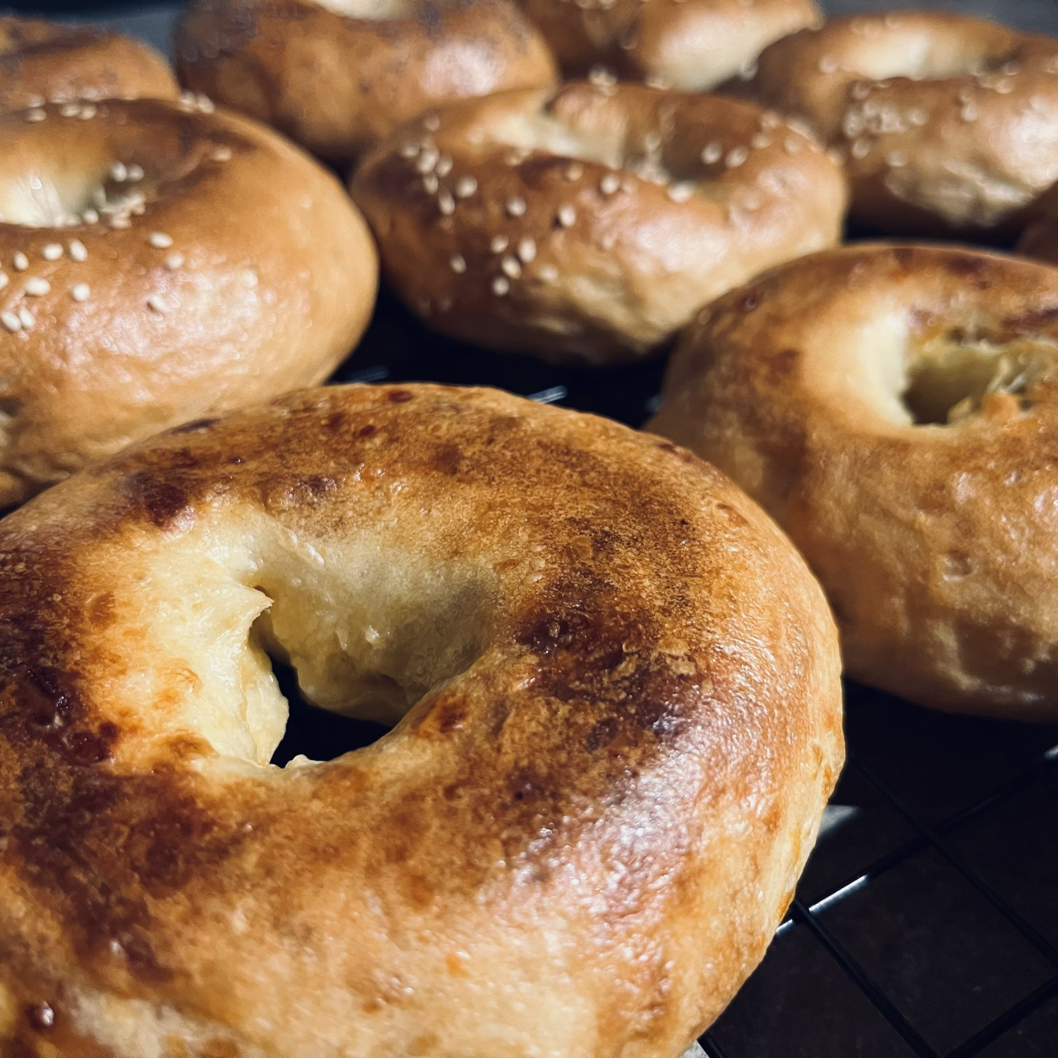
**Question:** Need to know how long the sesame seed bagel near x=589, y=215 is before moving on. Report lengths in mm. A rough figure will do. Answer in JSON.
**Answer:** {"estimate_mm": 100}

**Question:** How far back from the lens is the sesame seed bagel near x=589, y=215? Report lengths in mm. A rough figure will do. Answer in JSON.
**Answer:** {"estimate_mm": 312}

